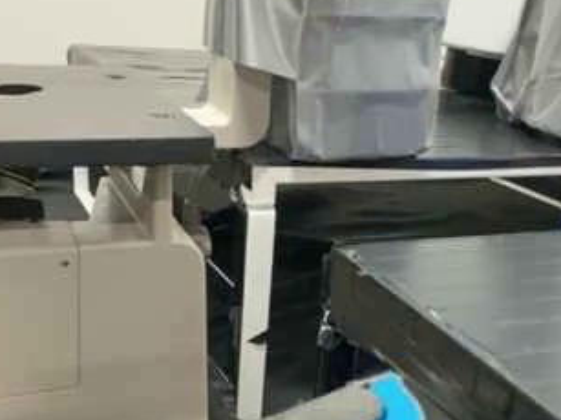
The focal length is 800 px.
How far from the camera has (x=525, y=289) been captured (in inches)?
10.44

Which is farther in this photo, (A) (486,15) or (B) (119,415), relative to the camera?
(A) (486,15)

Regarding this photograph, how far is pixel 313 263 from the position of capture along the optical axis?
66.2cm

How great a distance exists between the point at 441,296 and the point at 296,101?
17.2 cm

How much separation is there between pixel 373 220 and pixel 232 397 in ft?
1.007

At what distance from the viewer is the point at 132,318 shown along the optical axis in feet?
1.262

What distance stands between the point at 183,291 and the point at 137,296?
22 millimetres

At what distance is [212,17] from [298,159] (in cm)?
8.2

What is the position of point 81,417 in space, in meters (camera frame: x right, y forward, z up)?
(-0.098, 0.388, -0.102)

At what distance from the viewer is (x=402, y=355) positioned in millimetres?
251

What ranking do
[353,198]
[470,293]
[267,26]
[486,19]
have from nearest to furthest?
[470,293], [267,26], [486,19], [353,198]

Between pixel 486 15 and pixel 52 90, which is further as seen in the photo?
pixel 486 15

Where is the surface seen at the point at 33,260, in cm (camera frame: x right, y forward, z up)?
(-11.0, 36.1, -2.3)

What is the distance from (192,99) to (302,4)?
0.626 ft

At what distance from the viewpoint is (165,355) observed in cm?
39.6

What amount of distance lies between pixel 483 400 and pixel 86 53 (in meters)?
0.672

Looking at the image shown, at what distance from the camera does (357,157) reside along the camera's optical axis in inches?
16.69

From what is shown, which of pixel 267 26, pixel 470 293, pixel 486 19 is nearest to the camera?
pixel 470 293

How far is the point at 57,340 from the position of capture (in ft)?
1.229

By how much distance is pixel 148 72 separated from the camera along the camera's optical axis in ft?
2.304

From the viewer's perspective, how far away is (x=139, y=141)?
327mm

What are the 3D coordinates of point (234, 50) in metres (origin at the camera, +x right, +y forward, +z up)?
(-0.022, 0.396, 0.076)

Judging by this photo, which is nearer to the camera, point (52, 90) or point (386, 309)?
point (386, 309)
